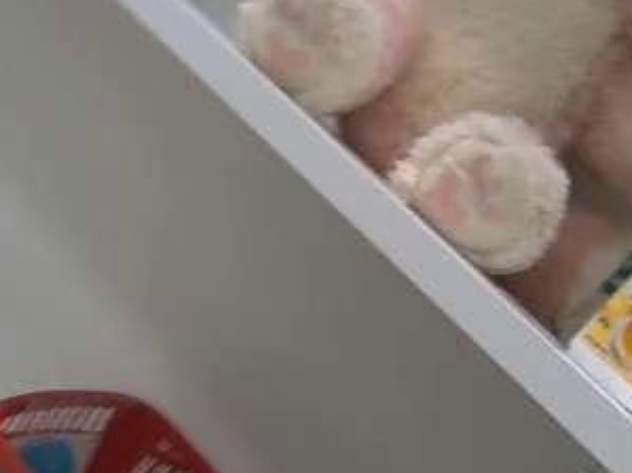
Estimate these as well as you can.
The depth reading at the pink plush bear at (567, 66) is 423 millimetres.
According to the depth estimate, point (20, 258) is 649 millimetres from the camera.
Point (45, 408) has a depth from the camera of 494 millimetres.
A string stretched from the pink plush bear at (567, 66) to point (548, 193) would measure 119 millimetres.
